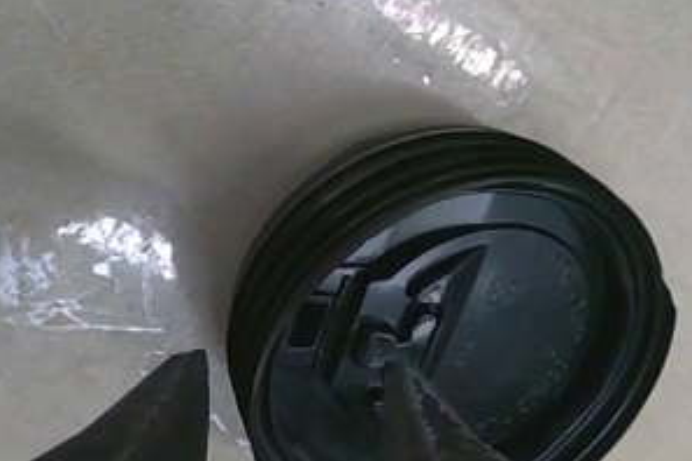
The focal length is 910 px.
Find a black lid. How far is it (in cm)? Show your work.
Pixel: (455, 252)
Edge pixels: (235, 393), (653, 252)
Apparent span = √((653 - 235)² + (393 - 252)²) = 441 px
True span ≈ 9.0 cm
Distance = focal length × true span / apparent span = 910 × 9.0 / 441 = 18.6 cm
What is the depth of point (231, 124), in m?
0.19
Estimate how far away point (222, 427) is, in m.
0.21
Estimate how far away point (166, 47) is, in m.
0.18
